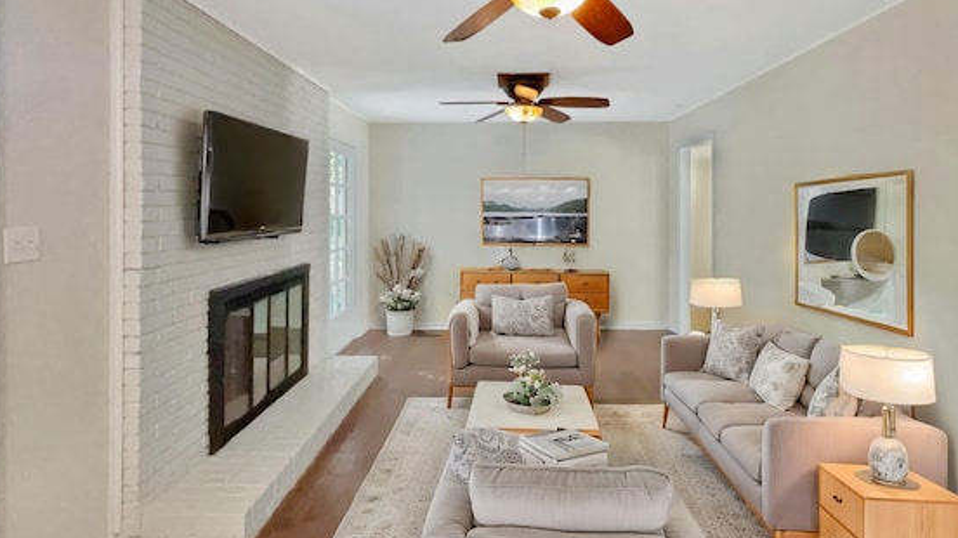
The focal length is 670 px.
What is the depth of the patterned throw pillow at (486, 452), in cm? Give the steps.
Endpoints: (449, 460), (524, 460)
Real size ≈ 26.1 cm
Size in pixels = 524 - 449 = 75 px
Distance from the camera = focal length * real size / size in pixels = 670 * 26.1 / 75 = 233.2 cm
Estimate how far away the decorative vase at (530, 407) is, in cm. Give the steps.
Endpoints: (502, 396), (550, 409)
Real size ≈ 30.0 cm
Size in pixels = sqrt((550 - 502)^2 + (409 - 396)^2) = 50 px
Distance from the camera = focal length * real size / size in pixels = 670 * 30.0 / 50 = 402.0 cm
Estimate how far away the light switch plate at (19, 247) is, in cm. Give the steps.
Endpoints: (21, 226), (21, 263)
Real size ≈ 12.9 cm
Size in pixels = 263 - 226 = 37 px
Distance from the camera = focal length * real size / size in pixels = 670 * 12.9 / 37 = 233.6 cm
